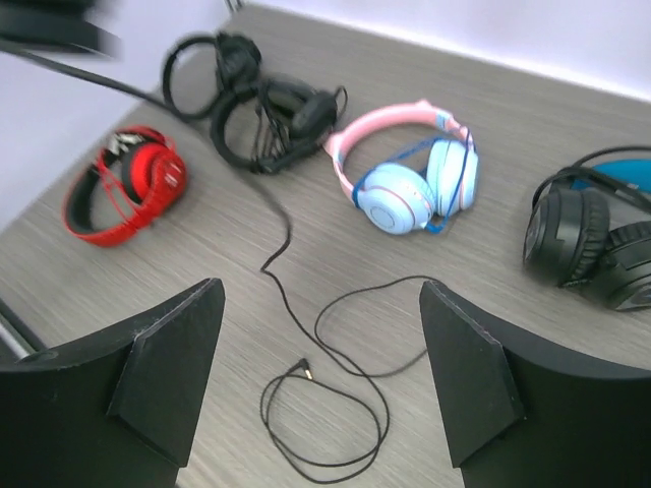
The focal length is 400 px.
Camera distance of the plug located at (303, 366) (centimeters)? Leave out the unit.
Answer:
43.9
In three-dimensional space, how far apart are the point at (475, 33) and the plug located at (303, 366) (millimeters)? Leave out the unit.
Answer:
552
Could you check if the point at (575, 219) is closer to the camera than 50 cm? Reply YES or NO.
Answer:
YES
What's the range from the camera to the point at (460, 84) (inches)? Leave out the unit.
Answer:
23.7
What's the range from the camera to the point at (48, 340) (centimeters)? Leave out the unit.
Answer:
52.2
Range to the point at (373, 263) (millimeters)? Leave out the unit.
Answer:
486
